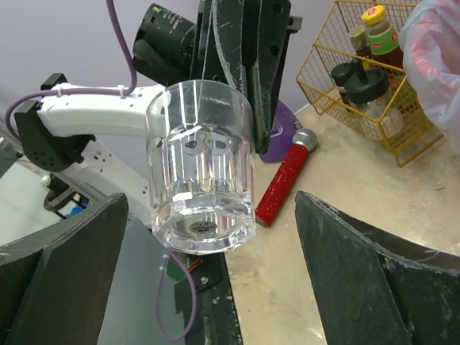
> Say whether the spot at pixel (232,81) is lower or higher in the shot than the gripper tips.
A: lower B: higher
B
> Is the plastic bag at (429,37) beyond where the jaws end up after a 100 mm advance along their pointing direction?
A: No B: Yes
B
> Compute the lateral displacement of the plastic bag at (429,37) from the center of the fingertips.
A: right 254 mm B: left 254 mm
A
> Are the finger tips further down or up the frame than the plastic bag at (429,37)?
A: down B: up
A
